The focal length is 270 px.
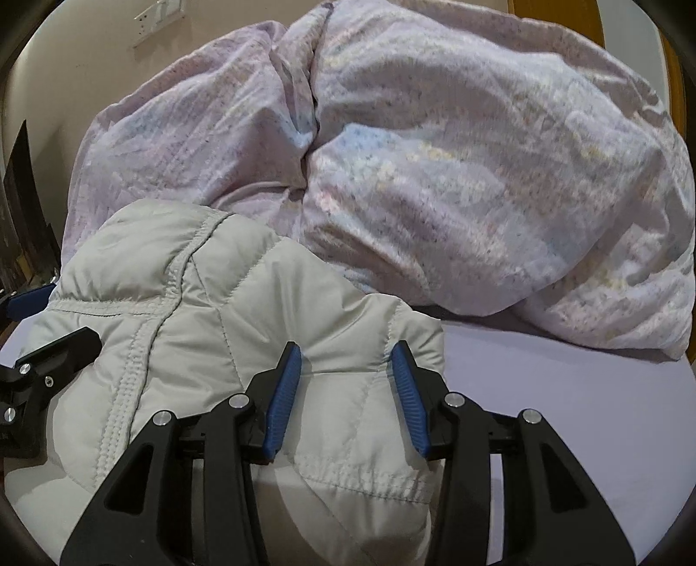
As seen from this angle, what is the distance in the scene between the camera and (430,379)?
0.286 feet

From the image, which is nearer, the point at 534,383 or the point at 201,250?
the point at 201,250

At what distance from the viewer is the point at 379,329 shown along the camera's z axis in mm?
126

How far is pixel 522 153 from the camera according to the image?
156 mm

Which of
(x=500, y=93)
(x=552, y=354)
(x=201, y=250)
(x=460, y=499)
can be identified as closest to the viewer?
(x=460, y=499)

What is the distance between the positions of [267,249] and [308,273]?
0.084 ft

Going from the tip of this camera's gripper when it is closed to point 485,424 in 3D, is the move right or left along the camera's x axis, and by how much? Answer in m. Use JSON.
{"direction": "right", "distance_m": 0.038}

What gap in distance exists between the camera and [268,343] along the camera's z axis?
0.117 m

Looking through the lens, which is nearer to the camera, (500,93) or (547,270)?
(500,93)

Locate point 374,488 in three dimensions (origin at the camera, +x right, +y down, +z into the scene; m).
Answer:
(0.010, 0.078, 0.080)

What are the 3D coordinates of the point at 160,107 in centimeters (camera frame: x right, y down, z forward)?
(-23.2, -21.8, 21.7)

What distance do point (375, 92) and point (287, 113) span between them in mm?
89

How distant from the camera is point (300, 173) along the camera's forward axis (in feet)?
0.844

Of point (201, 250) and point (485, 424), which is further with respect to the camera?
point (201, 250)

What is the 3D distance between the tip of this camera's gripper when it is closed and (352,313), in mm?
22

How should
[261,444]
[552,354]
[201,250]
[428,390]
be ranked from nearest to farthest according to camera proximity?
[261,444] < [428,390] < [201,250] < [552,354]

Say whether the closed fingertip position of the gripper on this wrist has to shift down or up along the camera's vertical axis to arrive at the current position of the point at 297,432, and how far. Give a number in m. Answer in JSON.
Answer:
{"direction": "down", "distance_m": 0.025}

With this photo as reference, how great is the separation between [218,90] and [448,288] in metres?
0.312

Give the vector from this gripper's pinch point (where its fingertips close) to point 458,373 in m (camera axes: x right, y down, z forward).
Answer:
(0.088, 0.035, 0.063)

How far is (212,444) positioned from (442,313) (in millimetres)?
228

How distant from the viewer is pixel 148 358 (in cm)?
8.3

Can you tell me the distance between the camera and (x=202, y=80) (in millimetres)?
209

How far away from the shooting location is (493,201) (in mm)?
181

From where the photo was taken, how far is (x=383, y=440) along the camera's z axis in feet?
0.309

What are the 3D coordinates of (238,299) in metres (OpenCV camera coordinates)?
(-0.050, 0.008, 0.116)

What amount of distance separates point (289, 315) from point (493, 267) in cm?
15.9

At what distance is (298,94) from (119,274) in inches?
9.02
